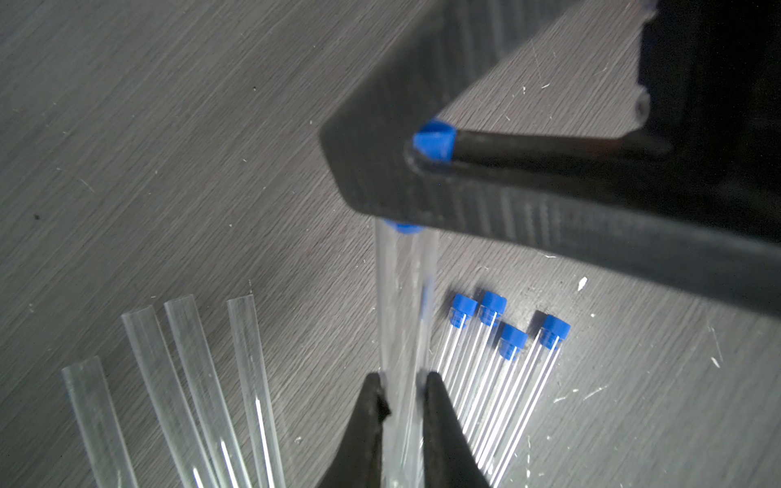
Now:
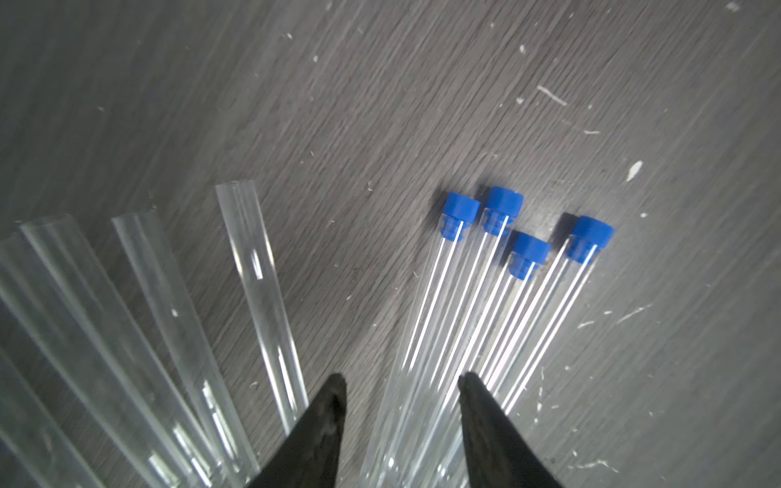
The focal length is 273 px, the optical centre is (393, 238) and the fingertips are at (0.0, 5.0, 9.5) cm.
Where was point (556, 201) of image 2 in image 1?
[530, 302]
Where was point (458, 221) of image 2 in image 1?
[462, 313]
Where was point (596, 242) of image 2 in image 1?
[559, 334]
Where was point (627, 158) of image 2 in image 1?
[576, 275]
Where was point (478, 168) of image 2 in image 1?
[475, 276]
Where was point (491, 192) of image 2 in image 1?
[484, 295]
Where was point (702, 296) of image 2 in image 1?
[645, 381]
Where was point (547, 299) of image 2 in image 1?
[528, 377]
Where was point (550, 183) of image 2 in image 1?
[525, 289]
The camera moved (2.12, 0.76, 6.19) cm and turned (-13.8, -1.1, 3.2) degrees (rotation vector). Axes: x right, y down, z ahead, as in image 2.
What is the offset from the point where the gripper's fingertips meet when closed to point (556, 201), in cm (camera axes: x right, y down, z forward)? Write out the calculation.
In image 1: (530, 302)
Lens distortion: small, but non-square pixels can throw off triangulation
Depth by eye ≈ 14.0 cm
Right of the camera = (x - centre x) × depth / focal length = (556 - 393) × 14.0 / 273 = 8.4 cm
Down from the camera = (y - centre y) × depth / focal length = (201 - 238) × 14.0 / 273 = -1.9 cm
From the fingertips = (right, down, depth) - fingertips = (8.4, -1.9, 14.0) - (0.0, 5.0, 9.5) = (8.4, -6.9, 4.5) cm
Would closing now pinch that exact spot? no
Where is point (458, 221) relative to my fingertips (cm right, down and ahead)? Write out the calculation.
In image 1: (462, 313)
Lens distortion: small, but non-square pixels can throw off triangulation
Depth by eye ≈ 12.7 cm
Right of the camera = (x - centre x) × depth / focal length = (458 - 393) × 12.7 / 273 = 3.0 cm
Down from the camera = (y - centre y) × depth / focal length = (221 - 238) × 12.7 / 273 = -0.8 cm
From the fingertips = (right, down, depth) - fingertips = (3.0, -0.8, 12.7) - (0.0, 5.0, 9.5) = (3.0, -5.8, 3.2) cm
Would closing now pinch that exact spot? no
